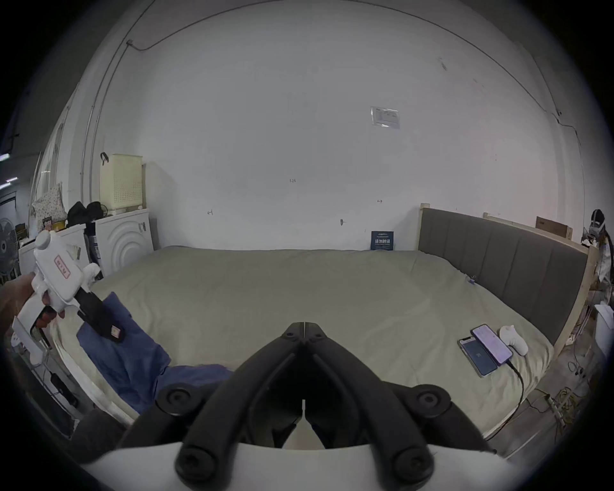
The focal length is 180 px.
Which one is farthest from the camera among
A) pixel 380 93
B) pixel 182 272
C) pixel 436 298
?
pixel 380 93

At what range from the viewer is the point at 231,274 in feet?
2.63

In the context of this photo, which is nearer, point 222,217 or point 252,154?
point 252,154

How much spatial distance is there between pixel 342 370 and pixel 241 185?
4.321 feet

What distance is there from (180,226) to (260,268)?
0.95 m

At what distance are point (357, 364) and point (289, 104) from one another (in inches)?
56.49

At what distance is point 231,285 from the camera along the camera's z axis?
2.271 ft

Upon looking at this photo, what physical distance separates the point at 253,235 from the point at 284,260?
39.8 cm

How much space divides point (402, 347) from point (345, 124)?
1.29 meters

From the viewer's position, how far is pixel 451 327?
1.307ft

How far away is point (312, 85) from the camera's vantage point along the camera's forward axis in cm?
98.0

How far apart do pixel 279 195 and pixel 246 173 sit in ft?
0.94

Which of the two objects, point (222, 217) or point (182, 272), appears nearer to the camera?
point (182, 272)

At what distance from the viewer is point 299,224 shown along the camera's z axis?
1249mm

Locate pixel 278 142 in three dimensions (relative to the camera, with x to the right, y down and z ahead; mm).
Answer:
(-199, -710, 1109)

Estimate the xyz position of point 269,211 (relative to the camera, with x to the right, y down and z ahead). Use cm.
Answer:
(-26.2, -24.0, 123.2)

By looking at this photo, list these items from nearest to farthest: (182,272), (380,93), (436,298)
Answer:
1. (436,298)
2. (182,272)
3. (380,93)

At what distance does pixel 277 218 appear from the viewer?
4.078ft

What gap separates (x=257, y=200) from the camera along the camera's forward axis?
1216mm

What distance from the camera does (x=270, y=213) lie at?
123.5 centimetres

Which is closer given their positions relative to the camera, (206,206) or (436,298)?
(436,298)

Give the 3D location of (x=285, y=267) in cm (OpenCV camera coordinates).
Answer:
(-11.2, 10.8, 91.6)

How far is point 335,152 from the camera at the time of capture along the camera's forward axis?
111.6 cm
